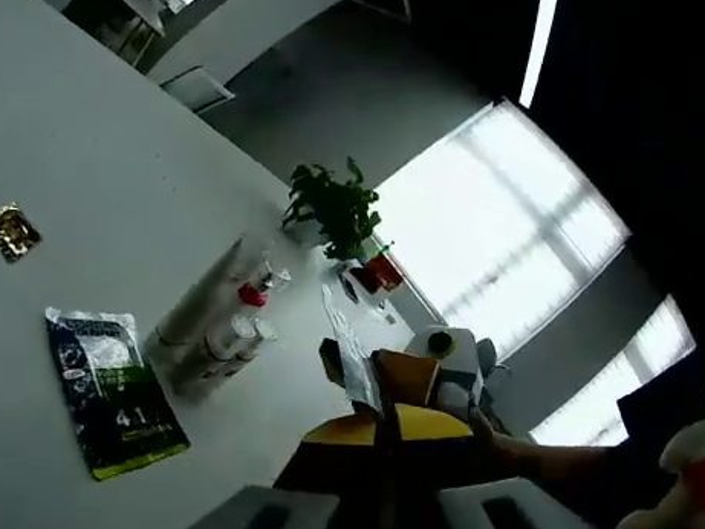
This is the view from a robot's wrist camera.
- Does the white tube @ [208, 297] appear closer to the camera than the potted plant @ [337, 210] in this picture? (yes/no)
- yes
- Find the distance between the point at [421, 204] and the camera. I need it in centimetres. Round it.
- 265 cm
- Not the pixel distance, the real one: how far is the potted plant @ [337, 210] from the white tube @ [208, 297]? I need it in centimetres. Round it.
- 82 cm
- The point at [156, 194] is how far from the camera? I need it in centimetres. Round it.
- 51 cm
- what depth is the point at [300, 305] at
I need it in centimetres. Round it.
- 79 cm
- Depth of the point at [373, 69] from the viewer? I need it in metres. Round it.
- 2.88 m
